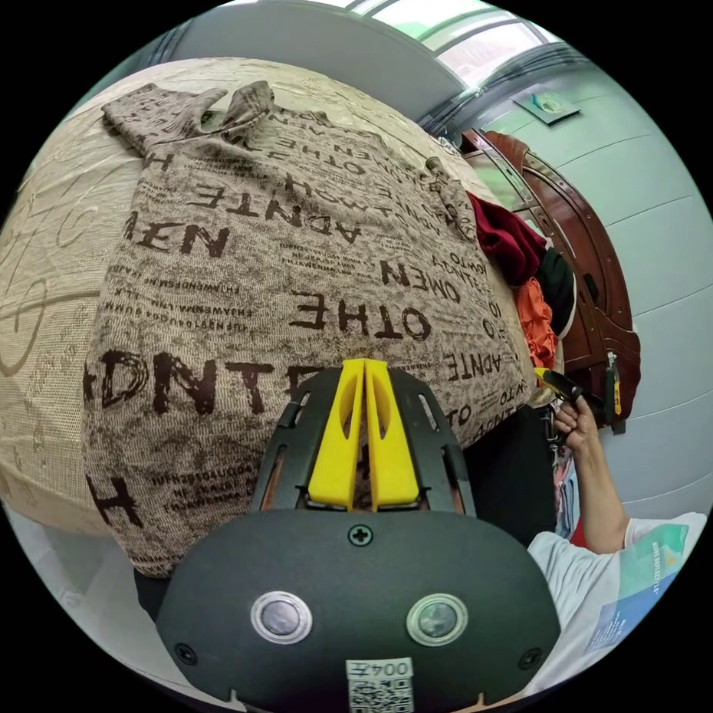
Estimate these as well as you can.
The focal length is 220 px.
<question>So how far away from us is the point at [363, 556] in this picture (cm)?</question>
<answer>3.8 centimeters</answer>
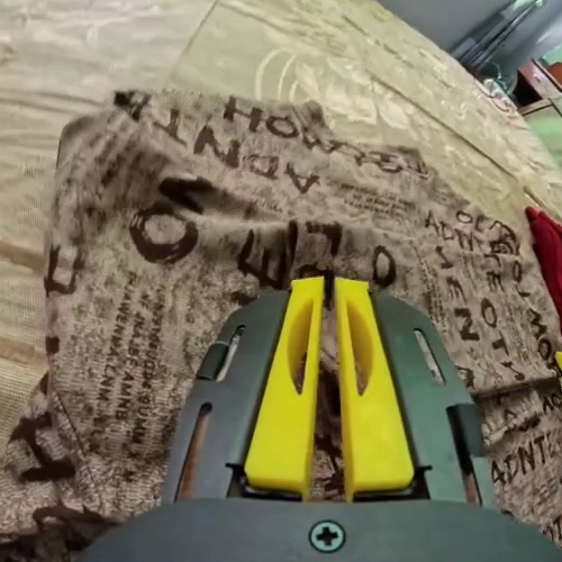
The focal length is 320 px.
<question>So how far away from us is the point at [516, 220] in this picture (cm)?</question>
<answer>53.4 centimeters</answer>
